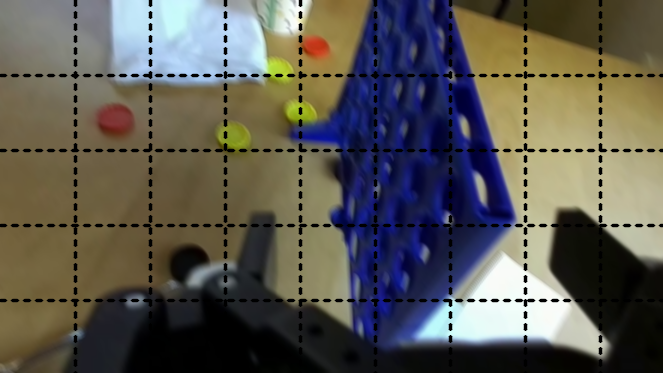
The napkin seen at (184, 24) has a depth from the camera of 58.6 cm.
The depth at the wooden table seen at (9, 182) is 43.5 cm.
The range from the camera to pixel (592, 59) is 73.7 cm.
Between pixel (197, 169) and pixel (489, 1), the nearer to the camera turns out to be pixel (197, 169).
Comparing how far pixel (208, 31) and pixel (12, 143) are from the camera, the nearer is pixel (12, 143).
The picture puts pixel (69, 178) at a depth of 44.9 cm.
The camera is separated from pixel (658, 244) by 54.7 cm.
